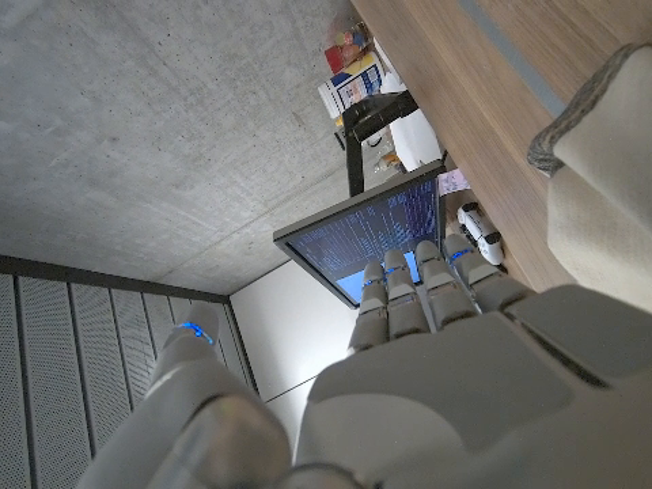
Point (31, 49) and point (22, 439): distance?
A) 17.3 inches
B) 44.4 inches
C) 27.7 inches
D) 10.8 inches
B

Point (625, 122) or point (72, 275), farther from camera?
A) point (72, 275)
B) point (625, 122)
A

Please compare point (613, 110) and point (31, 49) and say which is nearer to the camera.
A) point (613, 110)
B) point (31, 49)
A

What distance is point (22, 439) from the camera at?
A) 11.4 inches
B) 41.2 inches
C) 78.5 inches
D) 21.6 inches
B

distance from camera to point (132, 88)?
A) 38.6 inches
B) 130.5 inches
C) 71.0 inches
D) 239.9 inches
A

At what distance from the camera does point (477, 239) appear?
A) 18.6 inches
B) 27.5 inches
B

